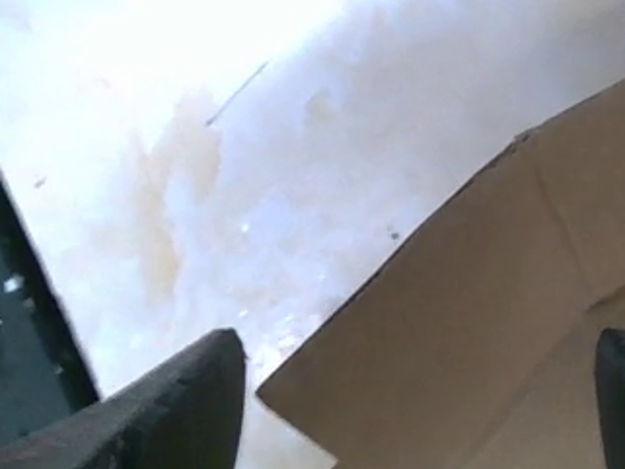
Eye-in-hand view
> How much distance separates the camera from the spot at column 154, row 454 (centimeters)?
about 10.5 cm
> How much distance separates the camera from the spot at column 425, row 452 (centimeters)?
about 17.1 cm
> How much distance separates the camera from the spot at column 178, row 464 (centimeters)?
about 11.5 cm
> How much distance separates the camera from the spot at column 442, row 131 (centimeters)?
about 18.9 cm
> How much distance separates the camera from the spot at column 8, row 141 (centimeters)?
about 21.3 cm
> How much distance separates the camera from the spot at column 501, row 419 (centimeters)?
about 18.2 cm
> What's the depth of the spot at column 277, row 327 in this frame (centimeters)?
about 19.6 cm
